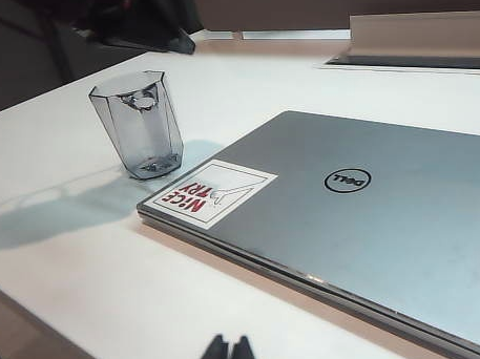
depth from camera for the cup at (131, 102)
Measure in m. 0.473 meters.
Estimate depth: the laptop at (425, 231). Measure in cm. 33.2 centimeters.
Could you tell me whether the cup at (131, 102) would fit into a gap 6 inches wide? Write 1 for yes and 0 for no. 1
